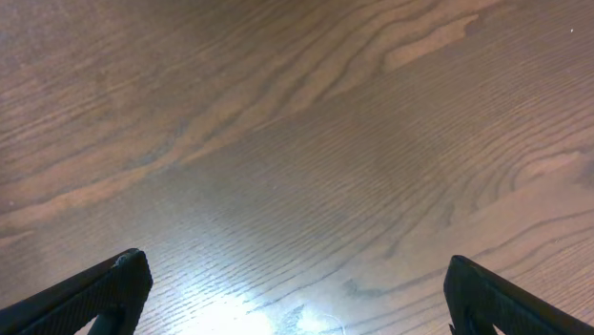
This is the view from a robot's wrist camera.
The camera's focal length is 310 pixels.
Q: Out of point (130, 237) and point (420, 266), which is closer in?
A: point (130, 237)
B: point (420, 266)
A: A
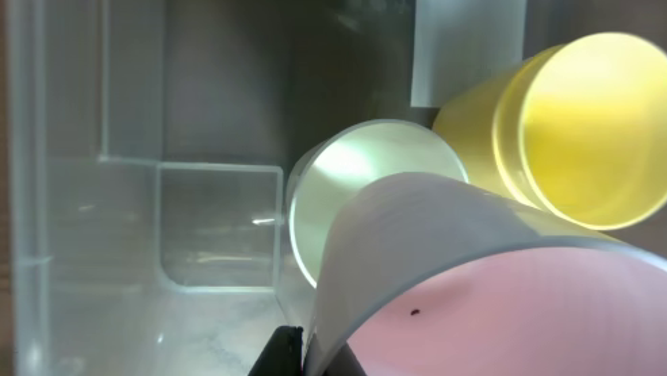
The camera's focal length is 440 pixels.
Q: Out of point (39, 150) and point (547, 58), which is closer in?
A: point (547, 58)
B: point (39, 150)
A: A
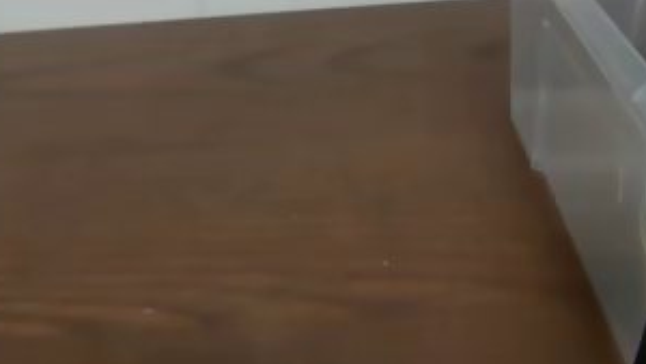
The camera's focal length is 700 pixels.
Q: Out of point (306, 20) and point (410, 334), which is closer in?
A: point (306, 20)
B: point (410, 334)
A: B
